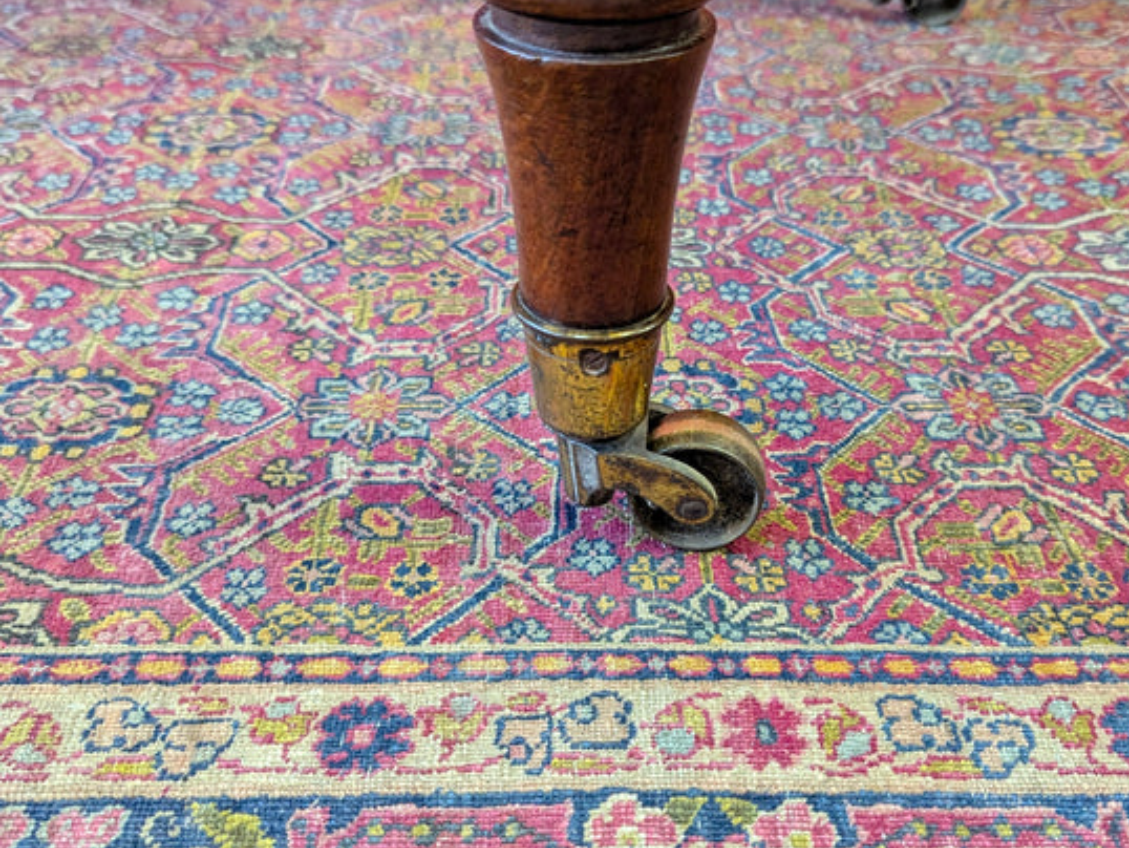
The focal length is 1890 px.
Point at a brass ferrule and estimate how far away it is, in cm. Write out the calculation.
Pixel: (592, 372)
Edges: (529, 370), (651, 374)
Size in pixels = √((651 - 529)² + (374 - 370)²) = 122 px
True size ≈ 3.2 cm
Depth = focal length × true size / size in pixels = 1890 × 3.2 / 122 = 49.6 cm
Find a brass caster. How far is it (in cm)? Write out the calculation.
Pixel: (674, 477)
Edges: (561, 460), (764, 490)
Size in pixels = √((764 - 561)² + (490 - 460)²) = 205 px
True size ≈ 5.8 cm
Depth = focal length × true size / size in pixels = 1890 × 5.8 / 205 = 53.5 cm
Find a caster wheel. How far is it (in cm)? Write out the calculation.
Pixel: (716, 467)
Edges: (704, 412), (708, 550)
Size in pixels = √((708 - 704)² + (550 - 412)²) = 138 px
True size ≈ 3.9 cm
Depth = focal length × true size / size in pixels = 1890 × 3.9 / 138 = 53.4 cm
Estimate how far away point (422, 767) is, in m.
0.477
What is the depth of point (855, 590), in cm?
53.6
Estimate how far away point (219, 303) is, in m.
0.672
